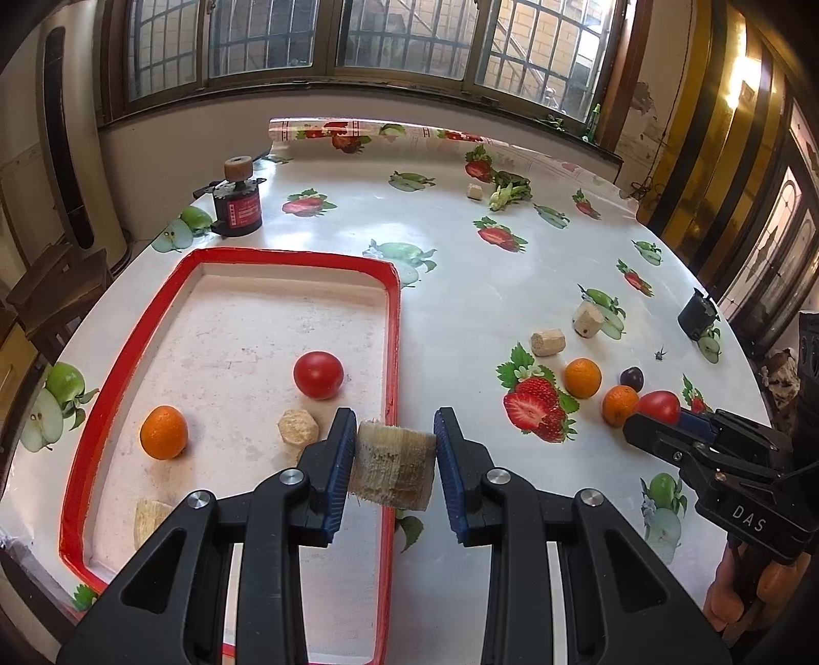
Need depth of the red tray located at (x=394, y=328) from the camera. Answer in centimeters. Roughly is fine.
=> 23 centimeters.
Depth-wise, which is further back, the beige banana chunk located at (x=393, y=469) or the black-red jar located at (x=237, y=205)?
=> The black-red jar.
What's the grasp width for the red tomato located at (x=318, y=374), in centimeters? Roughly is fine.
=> 3 centimeters.
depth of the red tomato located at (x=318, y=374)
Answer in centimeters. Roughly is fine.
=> 19 centimeters.
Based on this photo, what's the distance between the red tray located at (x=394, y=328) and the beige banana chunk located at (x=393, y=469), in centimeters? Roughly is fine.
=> 13 centimeters.
